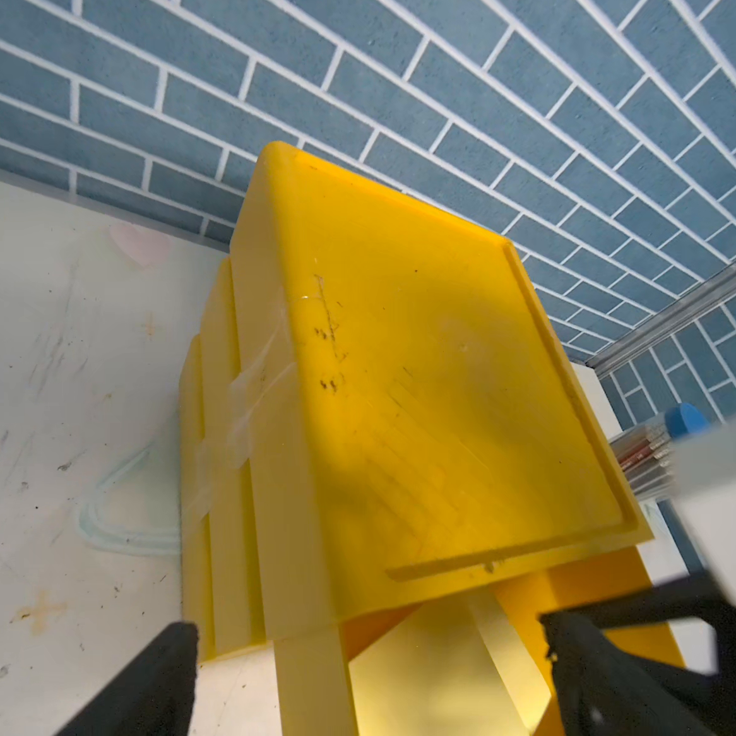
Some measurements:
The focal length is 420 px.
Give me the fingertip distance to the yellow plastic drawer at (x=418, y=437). 82mm
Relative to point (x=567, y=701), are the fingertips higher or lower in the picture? higher
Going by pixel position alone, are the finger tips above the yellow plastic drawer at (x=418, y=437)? no
